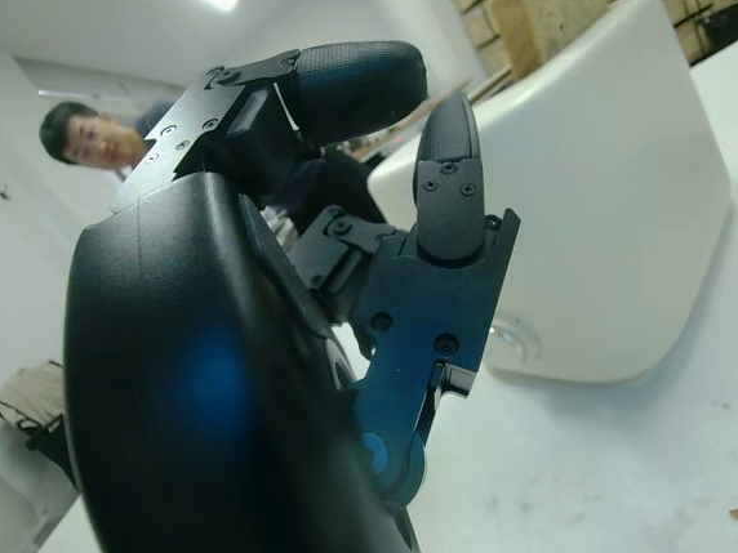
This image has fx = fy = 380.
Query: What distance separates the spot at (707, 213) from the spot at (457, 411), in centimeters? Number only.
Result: 20.8
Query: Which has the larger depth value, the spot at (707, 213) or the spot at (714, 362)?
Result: spot at (707, 213)
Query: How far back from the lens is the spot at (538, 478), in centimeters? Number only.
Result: 20.2
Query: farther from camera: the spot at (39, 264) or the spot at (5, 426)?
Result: spot at (39, 264)
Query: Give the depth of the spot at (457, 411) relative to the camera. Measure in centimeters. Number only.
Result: 26.9
